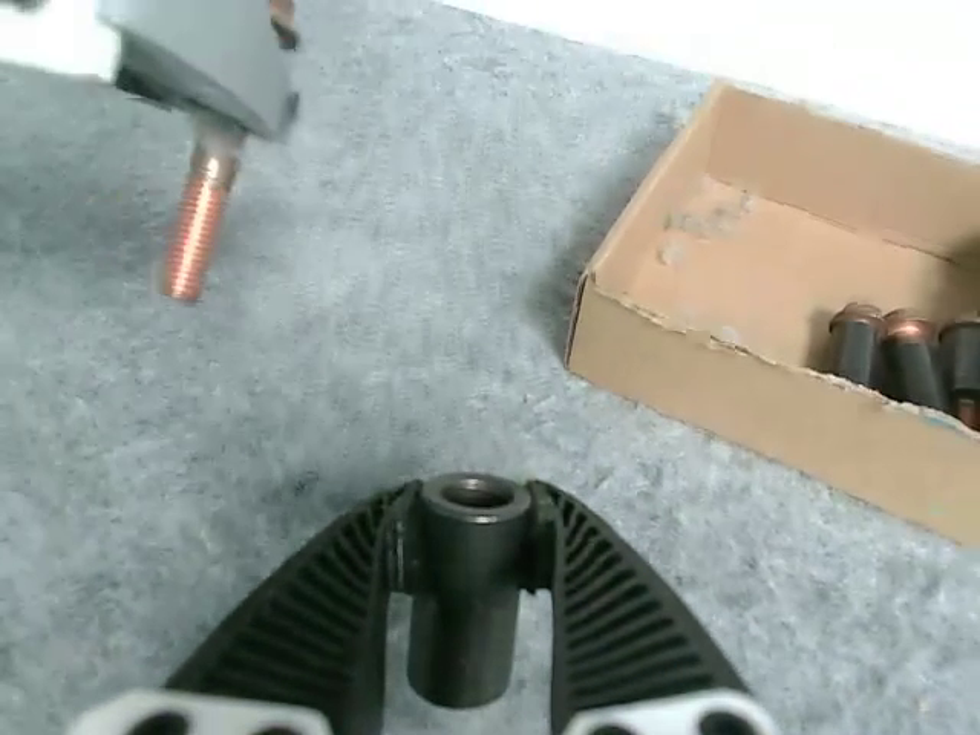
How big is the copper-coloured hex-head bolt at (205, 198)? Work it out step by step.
True span ≈ 3.9 cm
Endpoints: (182, 298), (222, 127)
Span in the image = √((222 − 182)² + (298 − 127)²) = 176 px
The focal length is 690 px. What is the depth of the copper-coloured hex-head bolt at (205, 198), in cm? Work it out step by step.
Distance = focal length × true span ÷ span in the image = 690 × 3.9 ÷ 176 = 15.3 cm
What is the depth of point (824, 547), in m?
0.226
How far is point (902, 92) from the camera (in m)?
0.394
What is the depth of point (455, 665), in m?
0.116
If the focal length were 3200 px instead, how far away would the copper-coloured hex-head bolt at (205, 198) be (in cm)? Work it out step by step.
Distance = focal length × true span ÷ span in the image = 3200 × 3.9 ÷ 176 = 70.9 cm
